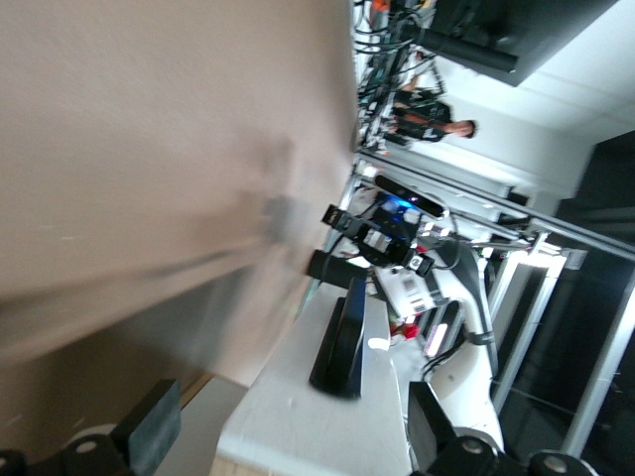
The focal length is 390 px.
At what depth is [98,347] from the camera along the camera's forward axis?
242mm

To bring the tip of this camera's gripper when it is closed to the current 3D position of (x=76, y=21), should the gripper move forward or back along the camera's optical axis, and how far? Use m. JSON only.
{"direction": "back", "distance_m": 0.020}

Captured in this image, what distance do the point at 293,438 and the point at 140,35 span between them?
0.724ft

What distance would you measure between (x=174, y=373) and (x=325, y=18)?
1.461 feet

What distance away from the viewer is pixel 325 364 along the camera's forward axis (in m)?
0.293

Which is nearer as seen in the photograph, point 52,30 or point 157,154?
point 52,30

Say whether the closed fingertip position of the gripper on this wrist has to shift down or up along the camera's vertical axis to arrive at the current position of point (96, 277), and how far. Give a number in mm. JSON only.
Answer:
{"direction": "up", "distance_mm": 43}

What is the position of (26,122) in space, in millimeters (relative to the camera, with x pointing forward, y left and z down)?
(139, 107, -44)

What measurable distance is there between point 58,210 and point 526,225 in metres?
1.604

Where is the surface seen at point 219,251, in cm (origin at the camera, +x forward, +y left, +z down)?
(39.8, 10.4, 0.9)

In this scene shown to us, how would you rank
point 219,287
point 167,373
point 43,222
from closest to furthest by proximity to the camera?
point 43,222, point 167,373, point 219,287

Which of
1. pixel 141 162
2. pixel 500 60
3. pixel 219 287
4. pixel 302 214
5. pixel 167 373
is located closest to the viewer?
pixel 141 162

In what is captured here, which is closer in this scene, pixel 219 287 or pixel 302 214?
pixel 219 287

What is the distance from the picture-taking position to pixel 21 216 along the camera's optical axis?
152mm

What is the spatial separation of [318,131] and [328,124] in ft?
0.274

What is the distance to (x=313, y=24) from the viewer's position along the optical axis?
0.430 meters

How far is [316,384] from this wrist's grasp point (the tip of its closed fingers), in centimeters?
11.3

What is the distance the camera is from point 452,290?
0.656 metres

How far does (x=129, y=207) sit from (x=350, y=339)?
0.590ft

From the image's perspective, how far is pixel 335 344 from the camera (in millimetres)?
295

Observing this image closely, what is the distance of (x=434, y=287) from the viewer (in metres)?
0.647

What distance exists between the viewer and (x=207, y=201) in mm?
325

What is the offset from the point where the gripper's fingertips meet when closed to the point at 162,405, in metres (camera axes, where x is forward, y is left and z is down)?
(-0.032, 0.045, -0.006)

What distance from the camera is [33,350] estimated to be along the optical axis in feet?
0.608

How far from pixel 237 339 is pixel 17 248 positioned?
49.9 centimetres

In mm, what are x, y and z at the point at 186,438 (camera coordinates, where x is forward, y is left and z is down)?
(376, 133, 194)

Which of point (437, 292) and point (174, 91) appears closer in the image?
point (174, 91)
